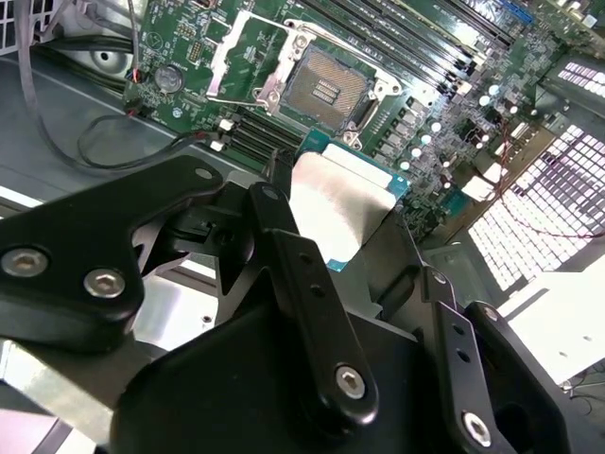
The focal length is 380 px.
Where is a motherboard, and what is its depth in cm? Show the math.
Position in the image: (417, 84)
Edges: (153, 119), (539, 119)
Apparent size = 539 − 153 = 386 px
True size ≈ 31.6 cm
Distance from the camera = focal length × true size / apparent size = 380 × 31.6 / 386 = 31.1 cm
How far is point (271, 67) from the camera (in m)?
0.287
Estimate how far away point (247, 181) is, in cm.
12.5
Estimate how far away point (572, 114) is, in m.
0.273
